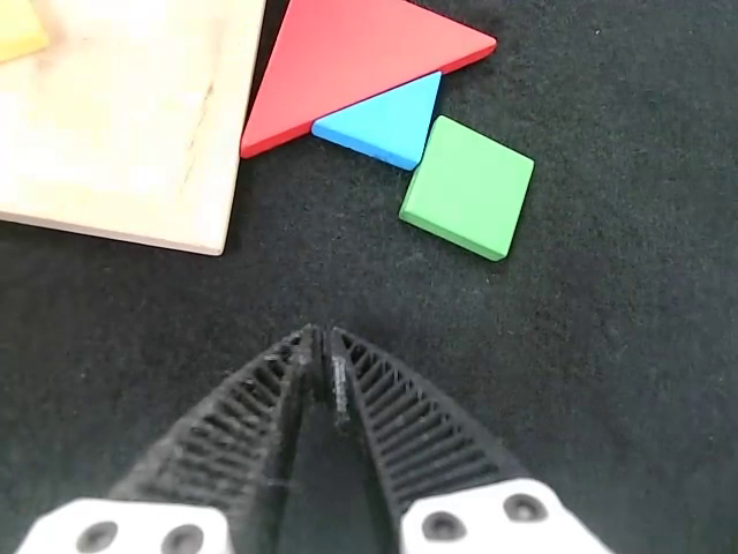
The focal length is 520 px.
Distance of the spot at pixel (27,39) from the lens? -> 14.2cm.
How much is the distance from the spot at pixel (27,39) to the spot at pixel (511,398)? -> 17.2cm.
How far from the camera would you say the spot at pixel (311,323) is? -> 15.0cm.
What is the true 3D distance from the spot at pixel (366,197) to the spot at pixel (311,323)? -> 4.2cm.
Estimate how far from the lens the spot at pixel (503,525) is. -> 7.4cm.
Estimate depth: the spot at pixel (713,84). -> 20.6cm.
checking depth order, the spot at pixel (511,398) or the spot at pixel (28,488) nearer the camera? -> The spot at pixel (28,488).
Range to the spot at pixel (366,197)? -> 16.2cm.
